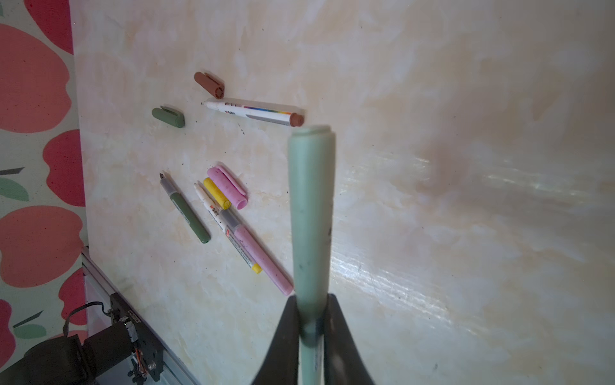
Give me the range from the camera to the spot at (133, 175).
Looks like 359 millimetres.
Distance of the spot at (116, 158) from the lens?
Maybe 388 millimetres.
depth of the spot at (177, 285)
It's roughly 320 millimetres from the lens.
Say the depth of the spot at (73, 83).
Somewhere near 496 millimetres.
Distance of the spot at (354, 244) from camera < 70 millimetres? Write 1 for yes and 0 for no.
0
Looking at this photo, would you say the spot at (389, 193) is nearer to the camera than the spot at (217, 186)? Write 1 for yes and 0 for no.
1
